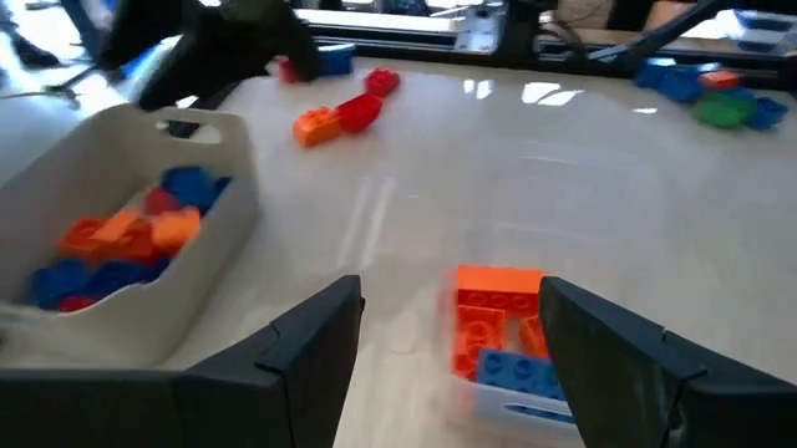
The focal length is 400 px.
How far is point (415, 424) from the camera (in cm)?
24.5
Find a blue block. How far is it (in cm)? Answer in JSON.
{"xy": [59, 280], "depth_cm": 28.6}
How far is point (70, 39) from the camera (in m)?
2.660
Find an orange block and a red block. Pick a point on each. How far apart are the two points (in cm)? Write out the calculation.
Orange block: pixel (316, 125), depth ≈ 43.4 cm
Red block: pixel (358, 111), depth ≈ 44.9 cm
Difference across the image ≈ 4.7 cm
Depth difference = 44.9 - 43.4 = 1.5 cm
Straight-line distance = √(difference across the image² + depth difference²) = √(4.7² + 1.5²) = 4.9 cm
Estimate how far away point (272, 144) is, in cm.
44.3
